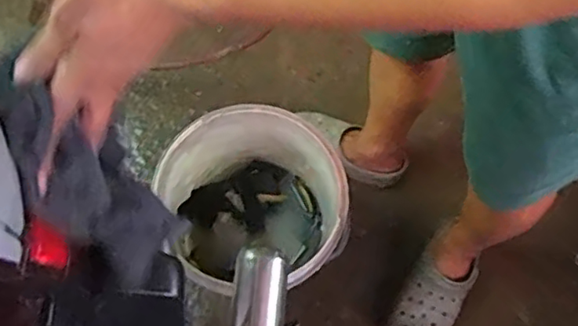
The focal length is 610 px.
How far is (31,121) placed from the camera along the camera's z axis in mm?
417

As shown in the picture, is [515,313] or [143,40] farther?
[515,313]

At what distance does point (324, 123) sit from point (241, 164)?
20.6 cm

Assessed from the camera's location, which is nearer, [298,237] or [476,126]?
[476,126]

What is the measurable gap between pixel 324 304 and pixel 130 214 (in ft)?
2.38

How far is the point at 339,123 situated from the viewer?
125.0 cm

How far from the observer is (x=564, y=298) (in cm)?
129.6

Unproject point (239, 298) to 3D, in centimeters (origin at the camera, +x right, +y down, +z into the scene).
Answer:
(-5.7, 15.6, 70.4)

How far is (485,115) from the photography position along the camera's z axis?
2.142 feet

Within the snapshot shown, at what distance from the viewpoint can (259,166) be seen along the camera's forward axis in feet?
3.83

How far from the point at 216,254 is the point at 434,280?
409 mm

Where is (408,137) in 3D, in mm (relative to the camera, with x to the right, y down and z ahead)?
(236, -49, 1182)

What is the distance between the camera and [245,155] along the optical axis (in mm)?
1143

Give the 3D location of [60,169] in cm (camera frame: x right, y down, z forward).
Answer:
(-16.5, 0.4, 44.4)

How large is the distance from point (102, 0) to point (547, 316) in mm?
1190

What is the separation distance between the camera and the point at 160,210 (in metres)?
0.53

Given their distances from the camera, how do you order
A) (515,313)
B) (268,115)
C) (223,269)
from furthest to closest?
(515,313), (223,269), (268,115)

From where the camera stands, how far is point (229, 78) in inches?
50.77

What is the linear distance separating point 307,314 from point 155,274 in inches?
25.45

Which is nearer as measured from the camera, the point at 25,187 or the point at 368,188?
the point at 25,187

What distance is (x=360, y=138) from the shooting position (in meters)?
1.16

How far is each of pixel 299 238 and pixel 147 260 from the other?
0.64m

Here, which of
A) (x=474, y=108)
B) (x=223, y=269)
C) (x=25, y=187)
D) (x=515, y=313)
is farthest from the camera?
(x=515, y=313)
